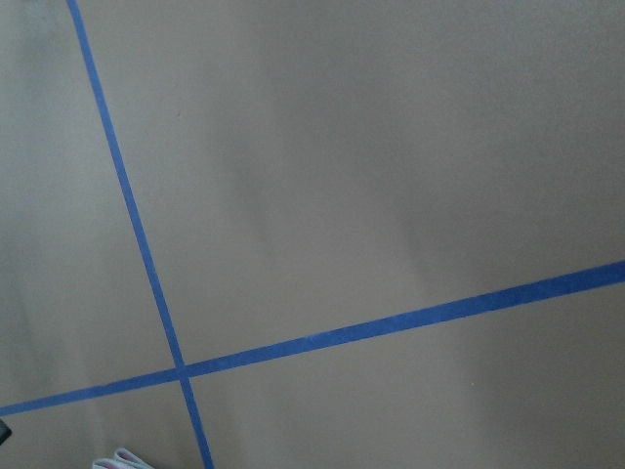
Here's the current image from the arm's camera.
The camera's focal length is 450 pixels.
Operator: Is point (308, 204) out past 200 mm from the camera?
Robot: Yes.
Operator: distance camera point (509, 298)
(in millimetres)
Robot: 246 mm.
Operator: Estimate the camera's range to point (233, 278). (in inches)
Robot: 13.0 in.
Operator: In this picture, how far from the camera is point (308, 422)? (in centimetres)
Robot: 31.0 cm.
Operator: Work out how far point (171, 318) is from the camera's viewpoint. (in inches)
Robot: 14.2 in.
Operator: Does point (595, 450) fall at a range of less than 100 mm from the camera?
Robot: No.
